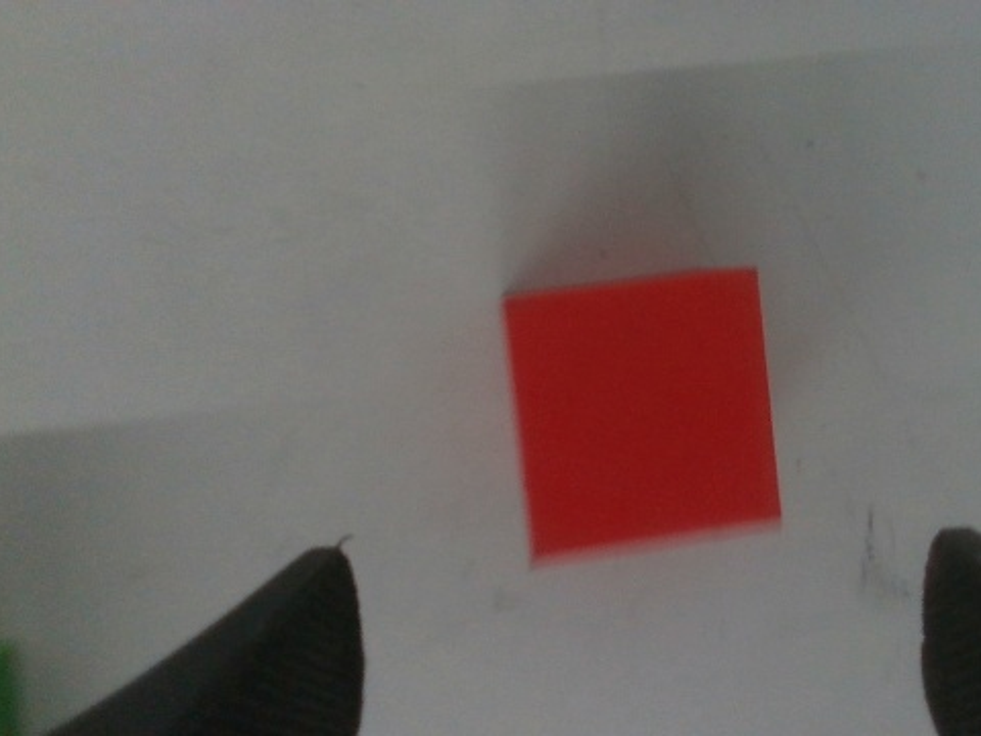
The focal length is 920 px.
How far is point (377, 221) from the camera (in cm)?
21.9
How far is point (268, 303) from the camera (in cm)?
21.7
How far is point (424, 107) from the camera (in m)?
0.218
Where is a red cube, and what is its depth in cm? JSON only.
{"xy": [642, 409], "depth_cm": 17.9}
